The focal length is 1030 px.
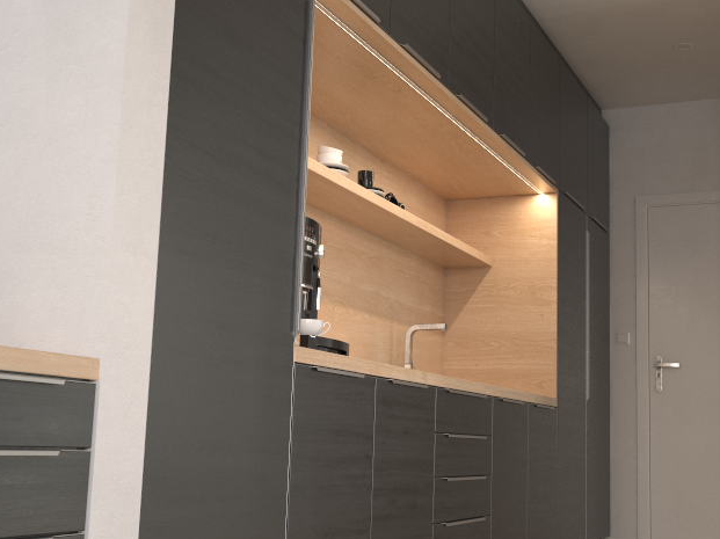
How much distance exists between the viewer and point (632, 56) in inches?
216

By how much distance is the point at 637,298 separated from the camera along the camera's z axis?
6.09 meters

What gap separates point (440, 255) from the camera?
16.3 feet

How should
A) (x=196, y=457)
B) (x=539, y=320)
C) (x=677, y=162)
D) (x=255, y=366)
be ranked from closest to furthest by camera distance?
(x=196, y=457), (x=255, y=366), (x=539, y=320), (x=677, y=162)

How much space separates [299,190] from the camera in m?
2.72

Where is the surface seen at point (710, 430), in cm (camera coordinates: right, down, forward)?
(199, 92, 579)

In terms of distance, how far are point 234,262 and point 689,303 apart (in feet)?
13.7

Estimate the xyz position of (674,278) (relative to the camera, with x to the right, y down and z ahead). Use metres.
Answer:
(1.85, 0.05, 6.02)

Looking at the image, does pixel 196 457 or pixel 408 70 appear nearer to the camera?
pixel 196 457

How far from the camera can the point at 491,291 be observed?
5.21m

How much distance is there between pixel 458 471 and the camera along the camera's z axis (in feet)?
12.2

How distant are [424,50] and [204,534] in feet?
6.43

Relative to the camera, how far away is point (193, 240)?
89.4 inches

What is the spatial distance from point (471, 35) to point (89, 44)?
2.19 m

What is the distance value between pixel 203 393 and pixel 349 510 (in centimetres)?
81

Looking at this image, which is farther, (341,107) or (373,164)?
(373,164)

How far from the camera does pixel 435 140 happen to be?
14.3 ft

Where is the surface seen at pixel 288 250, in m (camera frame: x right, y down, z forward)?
(-0.18, -0.05, 2.65)

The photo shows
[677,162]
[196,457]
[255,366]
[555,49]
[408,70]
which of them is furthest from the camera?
[677,162]

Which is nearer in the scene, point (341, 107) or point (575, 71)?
point (341, 107)

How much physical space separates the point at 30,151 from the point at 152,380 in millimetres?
539

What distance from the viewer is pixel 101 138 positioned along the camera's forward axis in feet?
6.79

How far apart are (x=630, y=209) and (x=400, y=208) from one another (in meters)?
2.51
